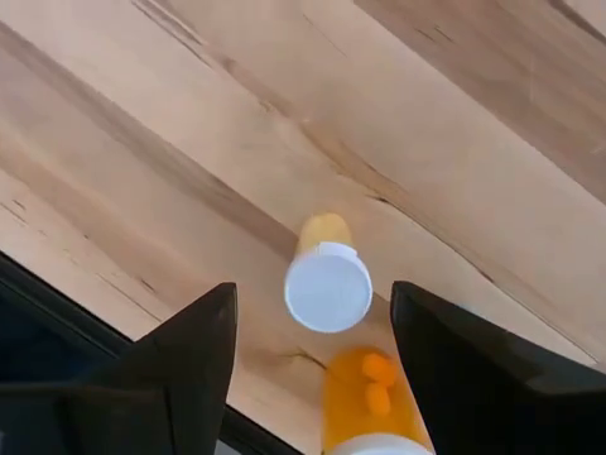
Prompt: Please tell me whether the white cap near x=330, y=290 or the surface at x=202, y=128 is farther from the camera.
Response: the surface at x=202, y=128

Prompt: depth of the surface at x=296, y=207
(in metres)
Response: roughly 0.183 m

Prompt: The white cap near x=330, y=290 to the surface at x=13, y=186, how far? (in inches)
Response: roughly 6.5 in

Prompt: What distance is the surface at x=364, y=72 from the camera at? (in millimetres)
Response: roughly 167 mm

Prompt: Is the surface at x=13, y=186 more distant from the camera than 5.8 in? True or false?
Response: true

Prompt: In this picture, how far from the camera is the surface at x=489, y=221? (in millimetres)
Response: roughly 180 mm

